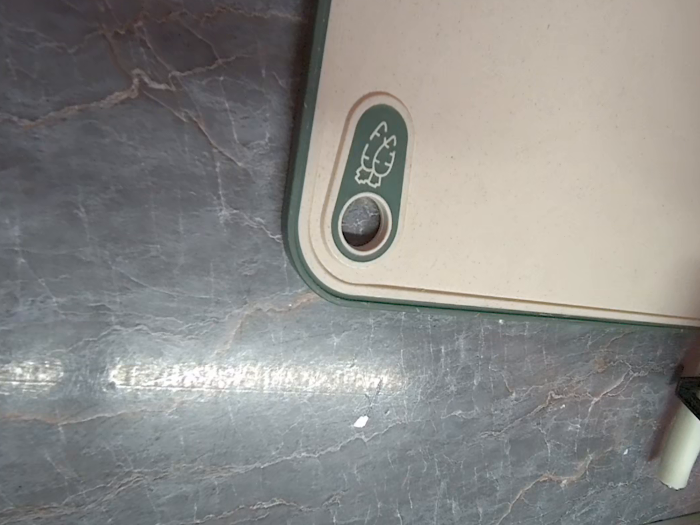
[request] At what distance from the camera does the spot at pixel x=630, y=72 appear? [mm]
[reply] 249 mm.
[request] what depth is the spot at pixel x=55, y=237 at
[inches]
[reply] 7 in.
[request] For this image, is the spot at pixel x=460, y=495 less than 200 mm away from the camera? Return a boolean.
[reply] False
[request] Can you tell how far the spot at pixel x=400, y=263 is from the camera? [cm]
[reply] 22 cm.
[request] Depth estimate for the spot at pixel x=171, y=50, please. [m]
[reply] 0.18 m.
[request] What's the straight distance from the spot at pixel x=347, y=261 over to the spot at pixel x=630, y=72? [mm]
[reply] 188 mm.
